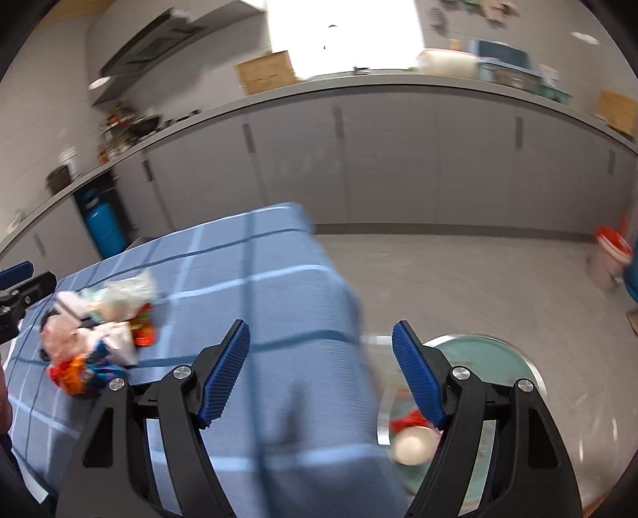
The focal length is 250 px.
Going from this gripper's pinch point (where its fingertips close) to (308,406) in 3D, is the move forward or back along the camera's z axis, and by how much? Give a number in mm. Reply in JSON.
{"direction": "forward", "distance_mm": 27}

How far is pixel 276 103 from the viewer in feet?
2.97

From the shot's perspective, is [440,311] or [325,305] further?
[440,311]

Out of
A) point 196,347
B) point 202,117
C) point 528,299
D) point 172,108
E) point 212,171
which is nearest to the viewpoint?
point 196,347

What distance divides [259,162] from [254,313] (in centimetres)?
103.4

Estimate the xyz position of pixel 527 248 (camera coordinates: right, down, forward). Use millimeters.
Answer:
(1077, -68, 937)

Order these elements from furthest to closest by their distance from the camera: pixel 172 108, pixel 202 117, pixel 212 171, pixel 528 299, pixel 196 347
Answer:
pixel 172 108 → pixel 212 171 → pixel 202 117 → pixel 528 299 → pixel 196 347

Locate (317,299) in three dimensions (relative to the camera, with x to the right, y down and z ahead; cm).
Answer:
(-0.2, 3.8, 24.8)

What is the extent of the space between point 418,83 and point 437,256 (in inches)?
29.84

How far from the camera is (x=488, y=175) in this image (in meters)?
0.87

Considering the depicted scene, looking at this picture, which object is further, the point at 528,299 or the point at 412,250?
the point at 412,250

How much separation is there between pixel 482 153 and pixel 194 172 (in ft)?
4.80

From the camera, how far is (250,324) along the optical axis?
0.23 metres

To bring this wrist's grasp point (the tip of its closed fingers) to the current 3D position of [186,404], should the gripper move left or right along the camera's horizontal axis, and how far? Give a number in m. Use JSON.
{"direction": "left", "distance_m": 0.042}

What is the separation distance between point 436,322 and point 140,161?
1.86m

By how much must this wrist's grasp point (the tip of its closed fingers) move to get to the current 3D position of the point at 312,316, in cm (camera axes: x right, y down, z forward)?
(-0.8, 1.5, 9.9)

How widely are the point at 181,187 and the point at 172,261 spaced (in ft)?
3.88

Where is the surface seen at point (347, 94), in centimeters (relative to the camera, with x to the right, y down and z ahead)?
(11.1, -67.9, 82.9)

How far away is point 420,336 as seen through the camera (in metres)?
0.73

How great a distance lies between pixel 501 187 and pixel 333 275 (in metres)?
1.08

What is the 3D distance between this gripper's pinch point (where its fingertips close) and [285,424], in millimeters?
84

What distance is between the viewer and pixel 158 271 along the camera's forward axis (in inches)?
13.40

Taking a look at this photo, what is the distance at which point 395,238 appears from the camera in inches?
46.58

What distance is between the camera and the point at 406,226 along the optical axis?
115.2 cm

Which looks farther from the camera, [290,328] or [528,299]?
[528,299]

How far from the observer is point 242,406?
0.16m

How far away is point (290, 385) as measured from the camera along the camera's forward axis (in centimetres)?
17.2
